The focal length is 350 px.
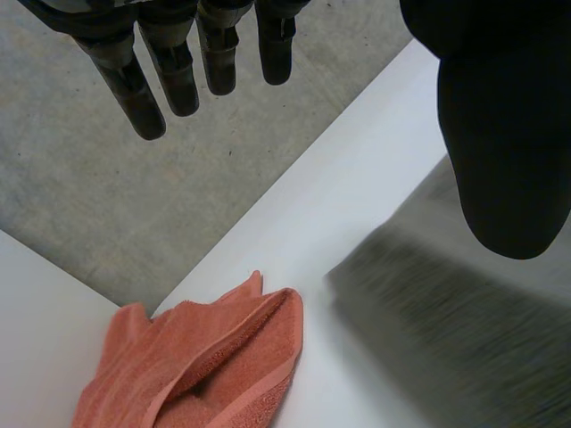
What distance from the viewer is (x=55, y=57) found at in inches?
21.41

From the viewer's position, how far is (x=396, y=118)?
0.447m

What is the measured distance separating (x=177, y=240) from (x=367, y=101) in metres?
0.427

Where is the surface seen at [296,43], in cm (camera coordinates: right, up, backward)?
(1.8, 30.9, -62.0)

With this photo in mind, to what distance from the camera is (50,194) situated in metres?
0.595

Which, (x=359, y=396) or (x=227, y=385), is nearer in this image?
(x=359, y=396)

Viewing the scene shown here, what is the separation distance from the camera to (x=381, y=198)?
13.45 inches

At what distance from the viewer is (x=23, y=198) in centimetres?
58.7

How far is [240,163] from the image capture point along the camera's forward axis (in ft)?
2.148

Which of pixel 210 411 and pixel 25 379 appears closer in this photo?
pixel 210 411

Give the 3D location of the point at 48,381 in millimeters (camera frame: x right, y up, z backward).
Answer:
(-293, -203, -428)

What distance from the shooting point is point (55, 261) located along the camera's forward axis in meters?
0.625

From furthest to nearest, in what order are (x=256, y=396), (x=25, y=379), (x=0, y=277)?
(x=0, y=277)
(x=25, y=379)
(x=256, y=396)

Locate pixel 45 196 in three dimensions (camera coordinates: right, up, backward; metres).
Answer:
(-0.411, 0.035, -0.594)

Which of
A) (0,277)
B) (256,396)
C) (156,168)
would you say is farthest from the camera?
(156,168)

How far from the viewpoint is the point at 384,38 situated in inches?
25.66

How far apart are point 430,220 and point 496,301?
0.092 metres

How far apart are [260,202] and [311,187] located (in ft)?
0.579

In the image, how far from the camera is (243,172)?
66.0 centimetres

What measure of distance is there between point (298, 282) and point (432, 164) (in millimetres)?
168

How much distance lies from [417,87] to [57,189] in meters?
0.596

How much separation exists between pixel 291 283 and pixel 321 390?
13.5cm

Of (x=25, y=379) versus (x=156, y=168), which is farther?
(x=156, y=168)
